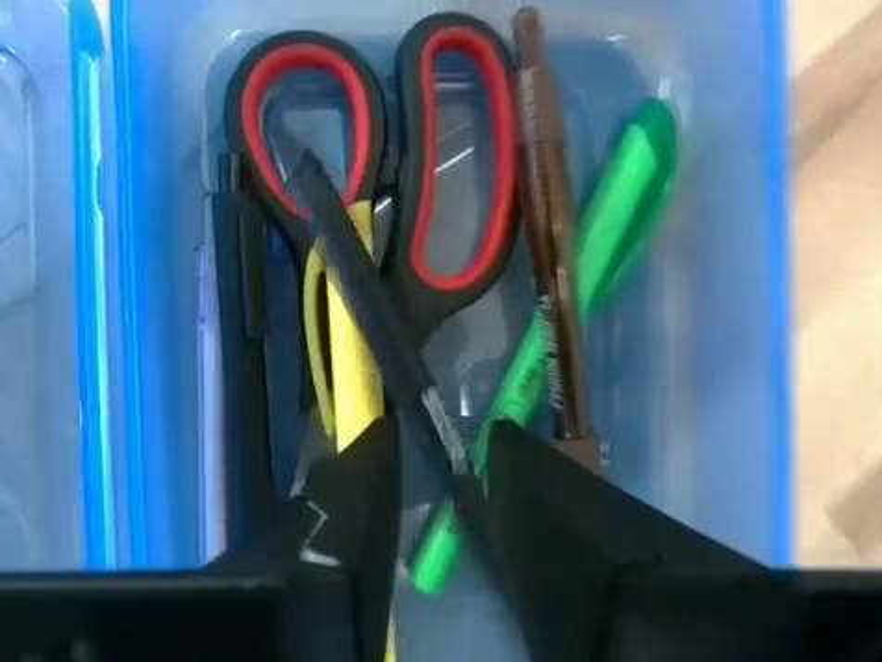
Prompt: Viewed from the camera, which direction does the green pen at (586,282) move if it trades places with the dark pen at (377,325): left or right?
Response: left

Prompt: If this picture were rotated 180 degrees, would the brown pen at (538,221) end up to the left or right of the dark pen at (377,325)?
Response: left

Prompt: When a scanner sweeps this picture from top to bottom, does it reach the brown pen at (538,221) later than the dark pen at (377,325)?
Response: no

